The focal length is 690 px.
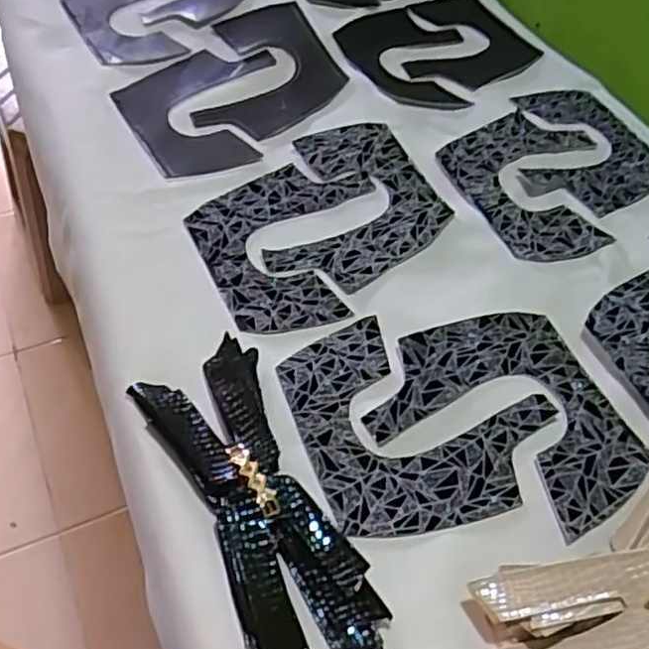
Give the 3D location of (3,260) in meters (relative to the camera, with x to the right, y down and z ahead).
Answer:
(-0.684, -0.136, 1.473)

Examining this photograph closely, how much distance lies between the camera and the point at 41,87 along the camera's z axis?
2.501 ft

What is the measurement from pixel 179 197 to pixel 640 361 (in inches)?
17.27

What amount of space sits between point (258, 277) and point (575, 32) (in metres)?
0.538

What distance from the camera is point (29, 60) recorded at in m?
0.816

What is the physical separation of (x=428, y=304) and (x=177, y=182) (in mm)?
281

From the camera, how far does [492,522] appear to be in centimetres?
49.8

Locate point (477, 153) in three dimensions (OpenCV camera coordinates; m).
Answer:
(0.153, -0.171, 0.691)

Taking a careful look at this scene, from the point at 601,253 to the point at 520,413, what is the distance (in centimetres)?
20.0

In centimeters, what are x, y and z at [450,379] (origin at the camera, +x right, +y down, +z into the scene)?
(9.9, 4.4, 55.1)

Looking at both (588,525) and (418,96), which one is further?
(418,96)

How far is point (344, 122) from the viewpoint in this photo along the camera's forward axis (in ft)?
2.348

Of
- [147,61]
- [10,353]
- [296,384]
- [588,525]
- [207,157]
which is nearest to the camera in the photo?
[588,525]

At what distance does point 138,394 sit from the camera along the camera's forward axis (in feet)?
1.736

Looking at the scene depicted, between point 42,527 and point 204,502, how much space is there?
84.0cm

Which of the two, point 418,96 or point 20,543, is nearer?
point 418,96

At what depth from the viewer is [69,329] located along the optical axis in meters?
1.433

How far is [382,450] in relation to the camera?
52.6cm

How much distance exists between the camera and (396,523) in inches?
19.54

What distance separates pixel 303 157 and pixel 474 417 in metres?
0.323

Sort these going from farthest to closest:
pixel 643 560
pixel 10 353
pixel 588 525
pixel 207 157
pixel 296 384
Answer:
pixel 10 353 > pixel 207 157 > pixel 296 384 > pixel 588 525 > pixel 643 560

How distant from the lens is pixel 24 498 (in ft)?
4.013
